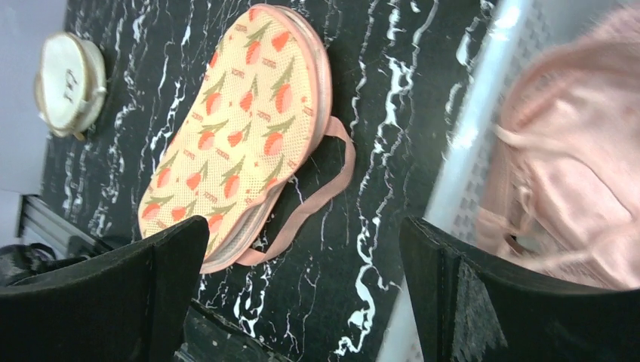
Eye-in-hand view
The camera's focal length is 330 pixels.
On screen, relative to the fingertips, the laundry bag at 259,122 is higher.
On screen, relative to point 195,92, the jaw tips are lower.
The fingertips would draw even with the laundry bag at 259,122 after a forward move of 7.5 inches.
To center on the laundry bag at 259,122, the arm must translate left.
